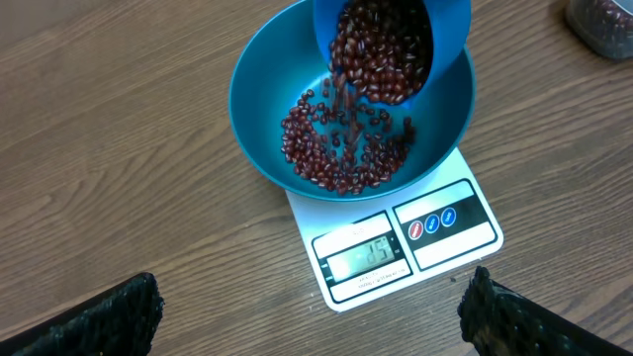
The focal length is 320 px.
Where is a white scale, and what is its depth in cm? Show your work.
Pixel: (386, 241)
Opposite edges: (307, 254), (480, 190)
Span in the image = √((480 − 307)² + (254 − 190)²) = 184 px
Physical span ≈ 15.3 cm
Depth = focal length × physical span / span in the image = 320 × 15.3 / 184 = 26.6 cm
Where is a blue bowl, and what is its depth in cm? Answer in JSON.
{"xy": [282, 67], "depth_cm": 27.6}
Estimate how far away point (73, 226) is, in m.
0.332
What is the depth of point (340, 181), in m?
0.257
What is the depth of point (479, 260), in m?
0.266
